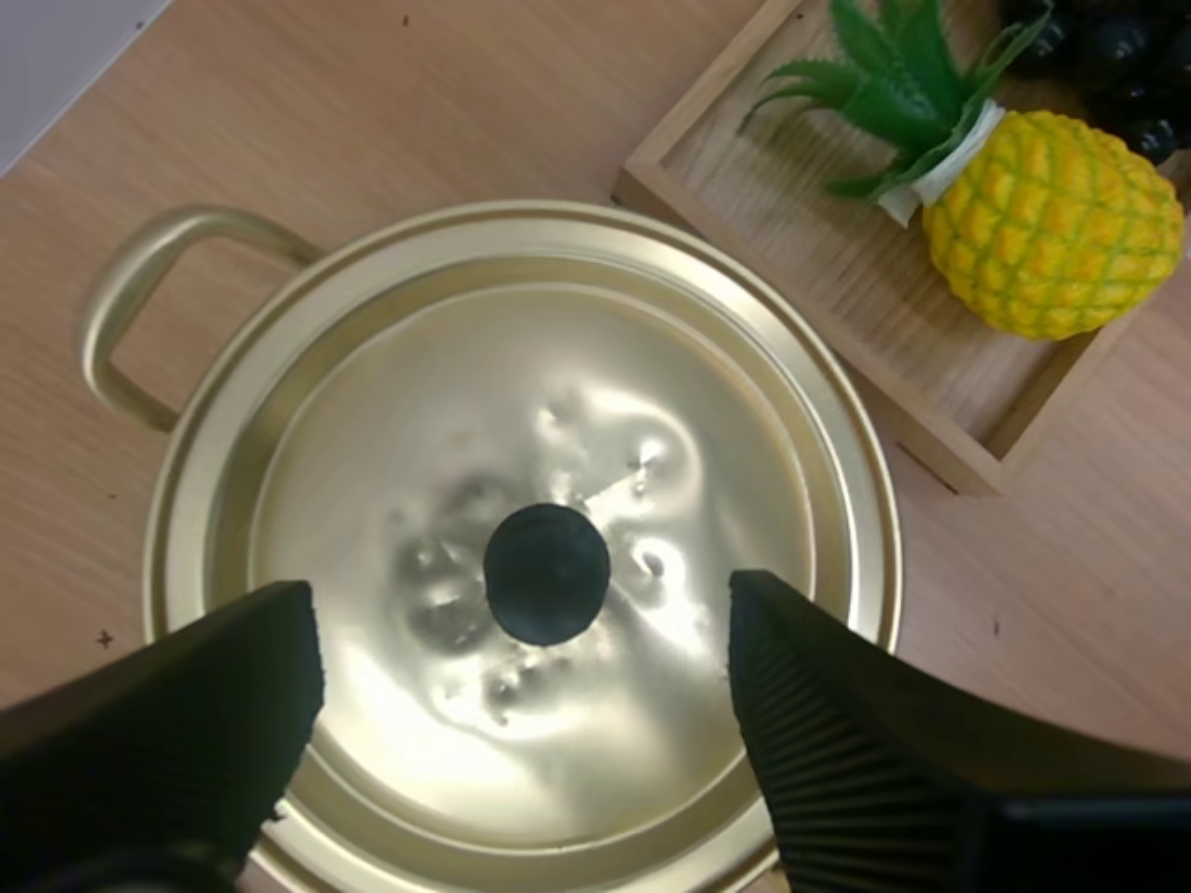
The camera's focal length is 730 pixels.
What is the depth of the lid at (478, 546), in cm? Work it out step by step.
Actual size ≈ 17.2 cm
Endpoints: (146, 546), (899, 546)
Size in the image = 899 − 146 = 753 px
Depth = focal length × actual size ÷ size in the image = 730 × 17.2 ÷ 753 = 16.7 cm
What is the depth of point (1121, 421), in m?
0.265
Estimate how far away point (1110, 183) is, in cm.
19.2
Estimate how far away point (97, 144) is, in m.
0.228
